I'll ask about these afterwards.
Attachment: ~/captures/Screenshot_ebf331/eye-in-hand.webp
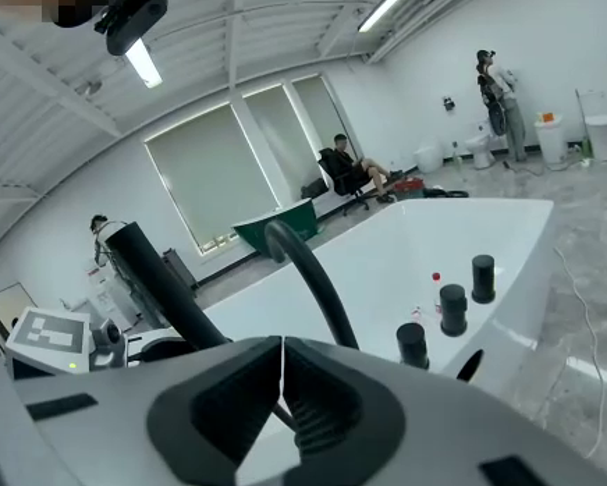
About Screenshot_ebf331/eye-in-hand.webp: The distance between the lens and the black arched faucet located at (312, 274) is 0.23 m.
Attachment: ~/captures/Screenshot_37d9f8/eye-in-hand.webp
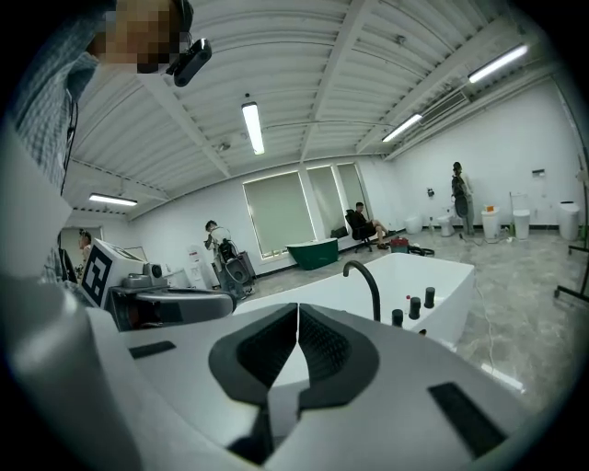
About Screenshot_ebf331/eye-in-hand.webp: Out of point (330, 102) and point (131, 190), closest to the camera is point (131, 190).
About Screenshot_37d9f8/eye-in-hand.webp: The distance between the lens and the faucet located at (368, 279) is 0.41 m.
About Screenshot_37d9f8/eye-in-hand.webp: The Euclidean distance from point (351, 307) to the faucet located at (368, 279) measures 0.85 m.
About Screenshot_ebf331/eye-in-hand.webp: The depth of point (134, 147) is 2.56 m.
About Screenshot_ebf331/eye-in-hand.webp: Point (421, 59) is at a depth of 2.86 m.
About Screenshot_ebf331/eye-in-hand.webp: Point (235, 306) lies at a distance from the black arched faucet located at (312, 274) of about 0.78 m.
